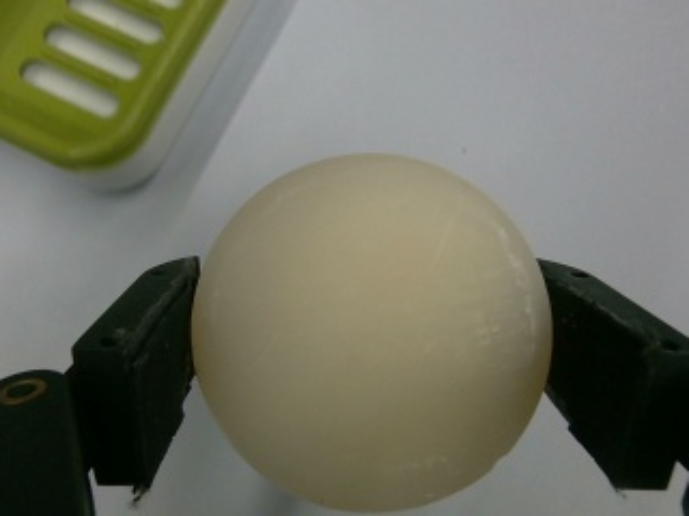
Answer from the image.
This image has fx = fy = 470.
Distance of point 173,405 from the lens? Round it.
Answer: approx. 8 centimeters
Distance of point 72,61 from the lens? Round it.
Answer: approx. 17 centimeters
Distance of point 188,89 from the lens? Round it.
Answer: approx. 16 centimeters
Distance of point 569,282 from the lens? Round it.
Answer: approx. 9 centimeters
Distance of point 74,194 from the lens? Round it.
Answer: approx. 17 centimeters
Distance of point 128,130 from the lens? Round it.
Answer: approx. 15 centimeters
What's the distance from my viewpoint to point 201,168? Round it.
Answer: approx. 18 centimeters
